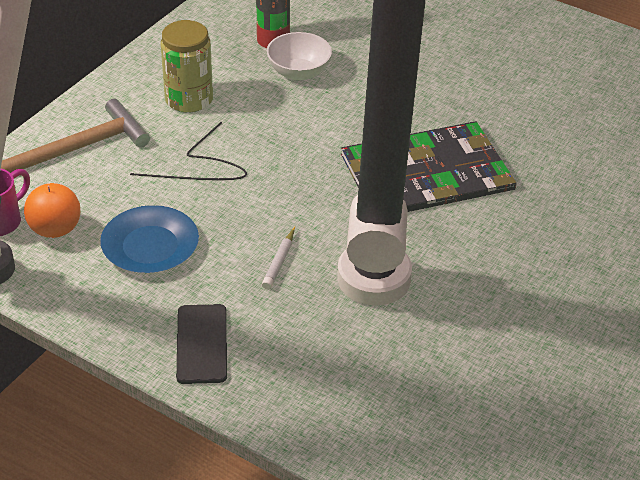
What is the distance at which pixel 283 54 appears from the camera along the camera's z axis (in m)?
2.326

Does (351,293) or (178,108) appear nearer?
(351,293)

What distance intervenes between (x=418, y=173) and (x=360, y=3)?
50.9cm

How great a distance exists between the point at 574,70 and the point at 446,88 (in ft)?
0.782

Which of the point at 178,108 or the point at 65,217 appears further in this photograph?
the point at 178,108

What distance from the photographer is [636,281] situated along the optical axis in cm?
195.4

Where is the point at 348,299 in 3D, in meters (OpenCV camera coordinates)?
(0.041, 0.087, 1.916)

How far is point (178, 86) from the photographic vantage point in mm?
2181

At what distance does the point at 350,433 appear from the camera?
173.9 cm

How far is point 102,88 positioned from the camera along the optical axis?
2.268 metres

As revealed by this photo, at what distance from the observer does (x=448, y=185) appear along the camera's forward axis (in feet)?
6.826

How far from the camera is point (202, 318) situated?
73.69 inches

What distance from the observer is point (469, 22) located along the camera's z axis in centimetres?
243.4

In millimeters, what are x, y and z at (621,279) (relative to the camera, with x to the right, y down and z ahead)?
(448, 59, 1957)

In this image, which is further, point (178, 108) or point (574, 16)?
point (574, 16)

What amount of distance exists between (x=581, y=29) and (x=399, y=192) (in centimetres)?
79.9

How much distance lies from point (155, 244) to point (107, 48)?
0.839 metres
